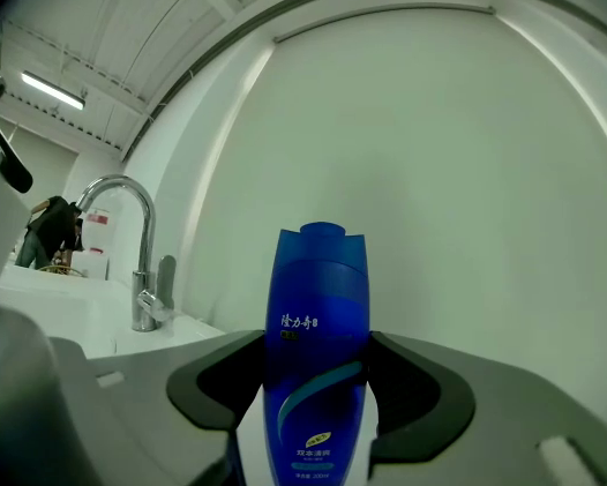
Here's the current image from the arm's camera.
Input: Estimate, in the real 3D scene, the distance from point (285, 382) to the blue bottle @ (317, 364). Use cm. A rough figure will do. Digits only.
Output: 2
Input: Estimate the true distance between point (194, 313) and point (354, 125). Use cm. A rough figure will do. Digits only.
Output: 71
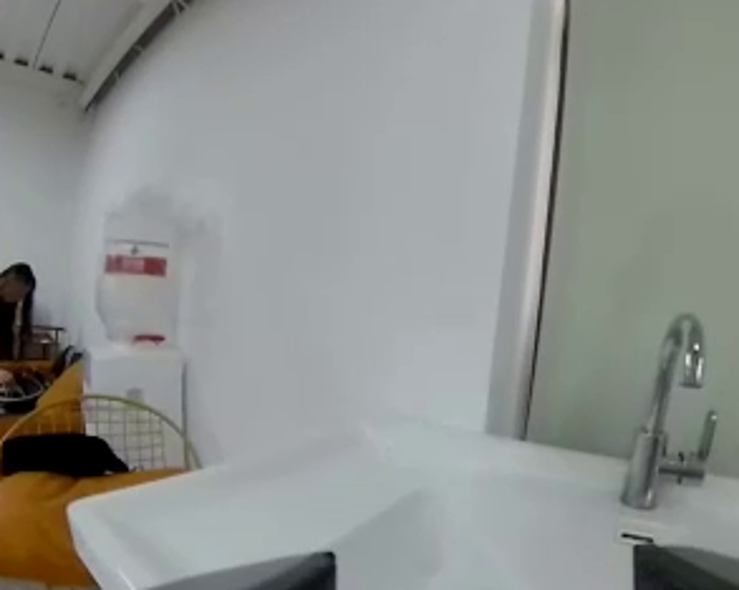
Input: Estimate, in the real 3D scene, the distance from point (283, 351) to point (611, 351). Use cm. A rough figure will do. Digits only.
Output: 71
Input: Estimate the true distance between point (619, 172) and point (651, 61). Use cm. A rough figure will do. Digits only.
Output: 28
